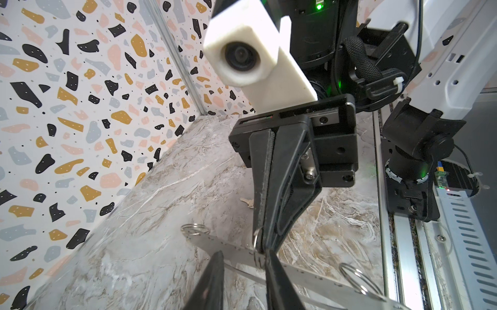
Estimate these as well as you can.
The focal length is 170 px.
how much further does the gripper need to advance to be level with the small pale key near (248, 201)
1. 29 cm
2. 63 cm
1
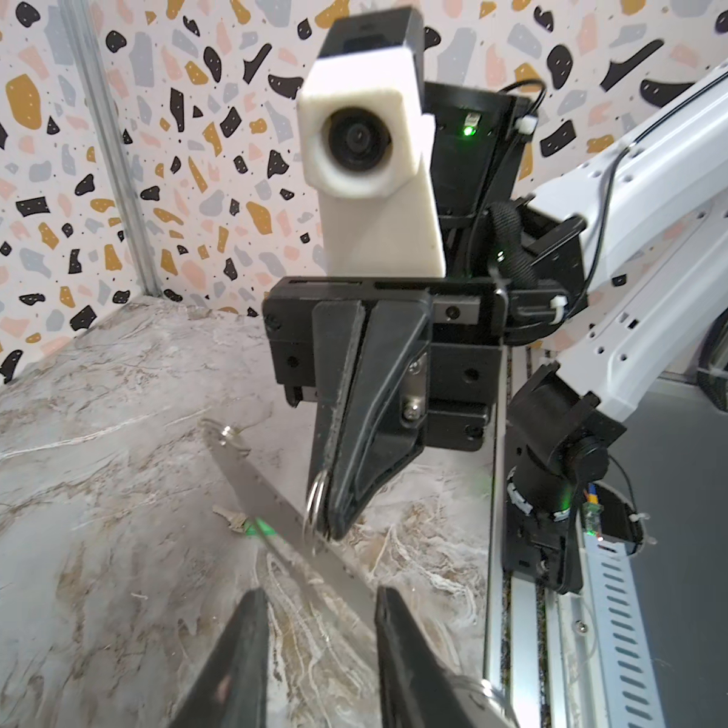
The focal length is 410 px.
how much further does the gripper need to advance to be level with the tiny green-headed silvery key near (254, 526)
1. 93 cm
2. 26 cm
3. 50 cm
4. 14 cm
2
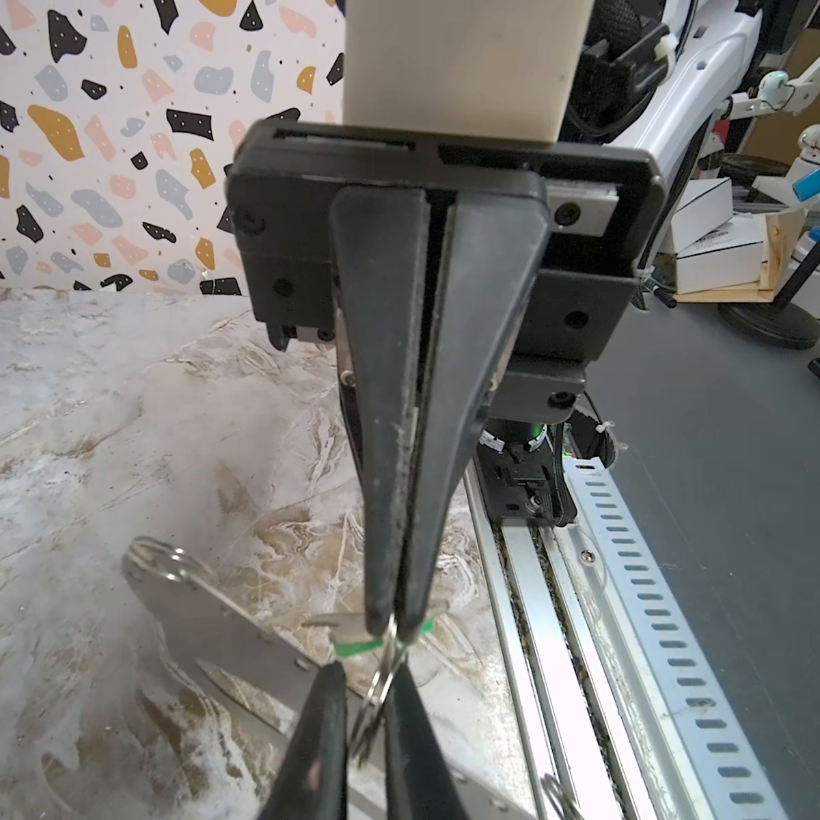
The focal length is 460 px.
how much further does the gripper need to advance to be level with the aluminium rail near (538, 568)
1. 9 cm
2. 20 cm
2
